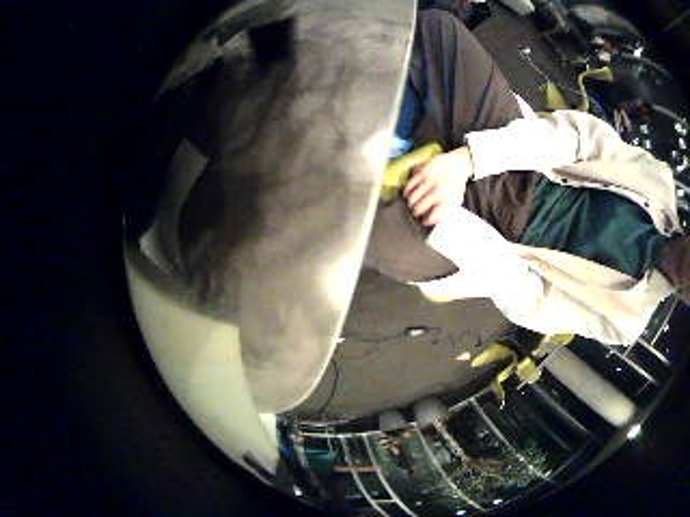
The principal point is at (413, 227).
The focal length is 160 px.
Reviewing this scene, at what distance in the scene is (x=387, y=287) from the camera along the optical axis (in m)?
0.95

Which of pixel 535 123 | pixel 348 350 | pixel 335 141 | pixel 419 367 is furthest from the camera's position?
pixel 419 367

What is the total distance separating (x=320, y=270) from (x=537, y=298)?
1.246 feet

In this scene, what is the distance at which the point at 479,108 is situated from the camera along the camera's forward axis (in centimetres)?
26.2

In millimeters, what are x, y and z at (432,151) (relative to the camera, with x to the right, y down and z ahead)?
(42, -178, 358)

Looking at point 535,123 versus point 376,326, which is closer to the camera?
point 535,123

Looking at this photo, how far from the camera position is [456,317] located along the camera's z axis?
4.206ft

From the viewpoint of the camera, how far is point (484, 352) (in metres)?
1.81

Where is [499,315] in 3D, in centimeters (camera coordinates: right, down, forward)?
(97.9, 101.6, 159.1)

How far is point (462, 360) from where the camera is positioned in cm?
165.0

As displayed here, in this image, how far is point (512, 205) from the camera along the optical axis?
0.31m

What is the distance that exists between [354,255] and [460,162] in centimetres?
27.1

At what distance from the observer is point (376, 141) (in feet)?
0.20

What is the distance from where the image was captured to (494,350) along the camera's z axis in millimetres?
1758

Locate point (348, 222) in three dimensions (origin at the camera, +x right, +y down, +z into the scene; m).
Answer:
(-0.028, -0.002, 0.066)

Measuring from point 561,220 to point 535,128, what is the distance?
194 millimetres

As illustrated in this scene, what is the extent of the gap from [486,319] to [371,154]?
1928mm

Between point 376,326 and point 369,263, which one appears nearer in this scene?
point 369,263

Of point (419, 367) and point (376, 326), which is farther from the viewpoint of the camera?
point (419, 367)

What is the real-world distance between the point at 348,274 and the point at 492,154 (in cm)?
30.2

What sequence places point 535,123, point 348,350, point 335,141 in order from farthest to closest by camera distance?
1. point 348,350
2. point 535,123
3. point 335,141

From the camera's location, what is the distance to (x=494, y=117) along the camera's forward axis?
0.27m

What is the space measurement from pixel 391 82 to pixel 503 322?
236.3 cm
